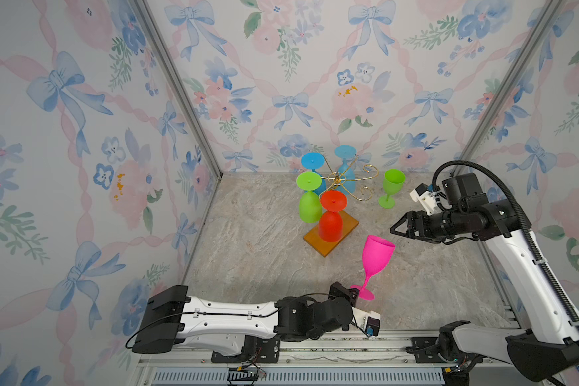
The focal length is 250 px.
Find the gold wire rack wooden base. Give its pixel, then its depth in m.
(340, 177), 0.783 m
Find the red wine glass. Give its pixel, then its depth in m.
(332, 202), 0.693 m
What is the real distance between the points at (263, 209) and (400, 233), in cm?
66.4
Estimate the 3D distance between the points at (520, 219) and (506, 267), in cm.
9.0
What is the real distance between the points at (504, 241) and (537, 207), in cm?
51.4
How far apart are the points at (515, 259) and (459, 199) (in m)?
0.155
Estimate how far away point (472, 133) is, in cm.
109.0
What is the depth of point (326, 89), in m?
0.946
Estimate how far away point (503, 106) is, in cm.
95.2
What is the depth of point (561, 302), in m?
0.395
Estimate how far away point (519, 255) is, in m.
0.425
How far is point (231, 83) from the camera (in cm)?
92.3
